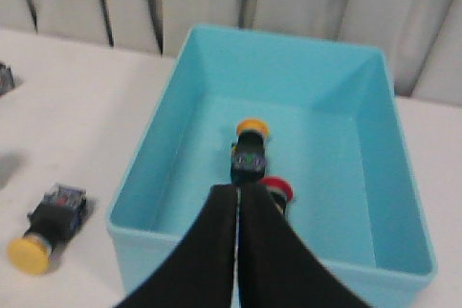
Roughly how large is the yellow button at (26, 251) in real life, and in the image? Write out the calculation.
True span: about 3.8 cm
Endpoints: (14, 239), (45, 270)
Apparent span = sqrt((45 - 14)^2 + (270 - 239)^2) = 44 px
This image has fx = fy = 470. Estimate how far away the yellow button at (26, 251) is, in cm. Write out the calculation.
Depth = focal length * true span / apparent span = 470 * 3.8 / 44 = 40.6 cm
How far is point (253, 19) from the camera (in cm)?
63.6
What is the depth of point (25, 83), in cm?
62.7
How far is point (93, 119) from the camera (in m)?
0.59
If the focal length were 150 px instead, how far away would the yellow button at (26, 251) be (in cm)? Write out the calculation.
Depth = focal length * true span / apparent span = 150 * 3.8 / 44 = 13.0 cm
